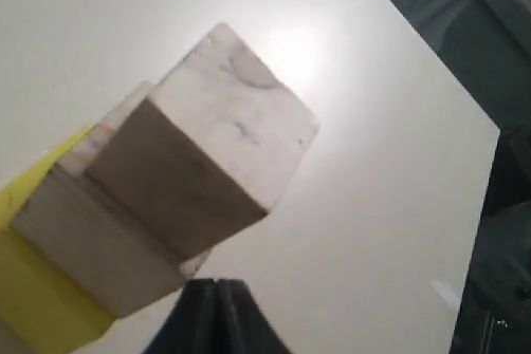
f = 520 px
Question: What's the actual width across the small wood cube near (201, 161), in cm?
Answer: 5.2 cm.

